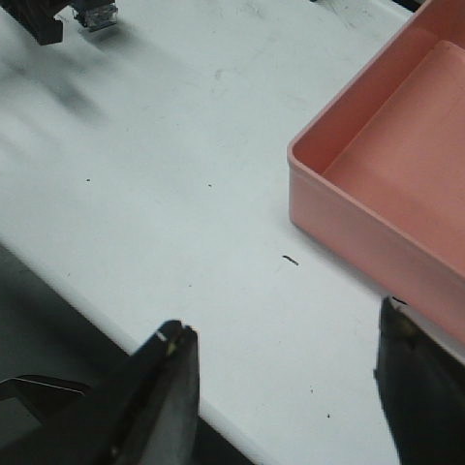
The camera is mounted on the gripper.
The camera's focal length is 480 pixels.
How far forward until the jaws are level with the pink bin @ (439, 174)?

The pink bin @ (439, 174): 0.35 m.

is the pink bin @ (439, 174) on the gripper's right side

yes

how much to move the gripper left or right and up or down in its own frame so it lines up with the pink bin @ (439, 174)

Go 0.15 m to the right and 0.05 m down.

